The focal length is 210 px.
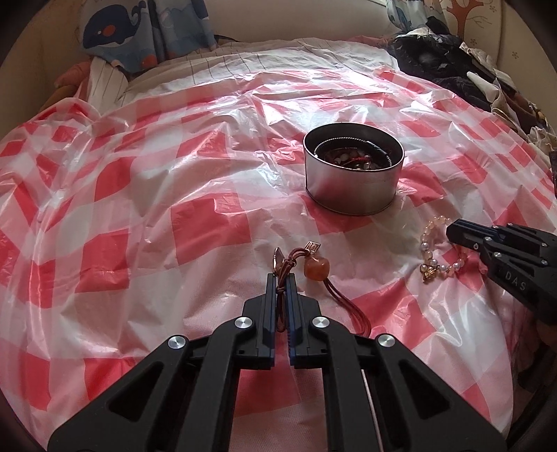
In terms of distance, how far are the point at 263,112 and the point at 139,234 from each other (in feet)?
0.814

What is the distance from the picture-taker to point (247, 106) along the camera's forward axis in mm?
280

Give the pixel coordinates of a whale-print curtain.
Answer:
(146, 31)

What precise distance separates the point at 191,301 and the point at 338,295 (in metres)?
0.097

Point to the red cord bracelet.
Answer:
[315, 267]

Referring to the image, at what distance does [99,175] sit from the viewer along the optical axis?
18.8 cm

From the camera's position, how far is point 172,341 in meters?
0.065

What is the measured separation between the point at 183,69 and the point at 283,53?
1.143 feet

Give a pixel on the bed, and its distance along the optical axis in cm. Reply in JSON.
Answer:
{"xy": [246, 61], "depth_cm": 52.7}

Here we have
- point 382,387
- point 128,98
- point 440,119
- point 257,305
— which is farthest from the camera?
point 128,98

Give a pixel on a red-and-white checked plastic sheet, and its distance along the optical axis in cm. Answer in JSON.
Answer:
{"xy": [208, 222], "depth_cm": 15.0}

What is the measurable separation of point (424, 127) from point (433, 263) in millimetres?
258

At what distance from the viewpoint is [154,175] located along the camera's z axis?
0.168 metres

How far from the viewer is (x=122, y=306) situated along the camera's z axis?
11.9cm

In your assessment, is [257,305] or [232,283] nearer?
[257,305]

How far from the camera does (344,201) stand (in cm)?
18.0

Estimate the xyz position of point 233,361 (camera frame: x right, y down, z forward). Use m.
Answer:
(-0.014, 0.045, 0.061)

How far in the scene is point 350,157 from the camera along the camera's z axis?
0.668 ft

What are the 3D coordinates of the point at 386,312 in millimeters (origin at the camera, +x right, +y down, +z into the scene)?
(77, 60, 128)

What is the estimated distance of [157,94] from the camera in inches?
17.73

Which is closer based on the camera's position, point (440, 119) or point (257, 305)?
point (257, 305)

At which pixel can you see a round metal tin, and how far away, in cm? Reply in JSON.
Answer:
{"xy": [353, 187], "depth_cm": 16.7}
